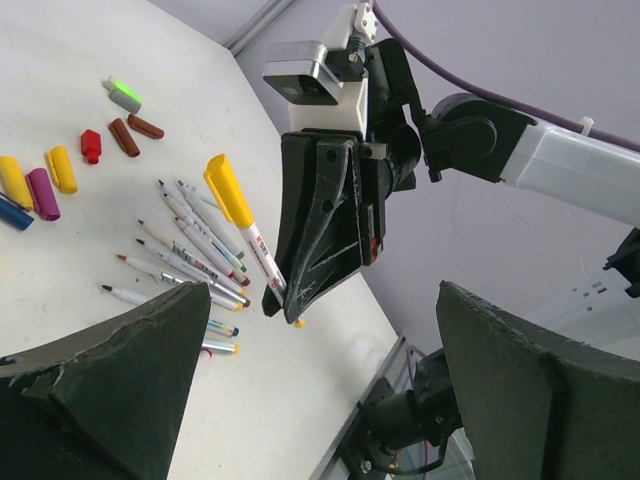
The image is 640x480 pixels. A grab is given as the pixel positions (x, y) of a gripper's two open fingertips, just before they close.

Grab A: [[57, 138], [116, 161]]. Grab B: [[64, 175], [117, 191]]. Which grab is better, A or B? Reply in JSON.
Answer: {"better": "A", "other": "misses"}

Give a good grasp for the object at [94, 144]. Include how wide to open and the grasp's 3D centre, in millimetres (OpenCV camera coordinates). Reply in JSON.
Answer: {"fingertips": [[68, 141], [107, 157]], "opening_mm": 35, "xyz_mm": [-211, -86, 354]}

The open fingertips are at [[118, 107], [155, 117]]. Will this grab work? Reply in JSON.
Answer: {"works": false, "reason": "slips"}

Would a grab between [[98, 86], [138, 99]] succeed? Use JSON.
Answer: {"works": true}

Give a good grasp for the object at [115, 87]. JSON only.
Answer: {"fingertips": [[90, 68], [152, 120]]}

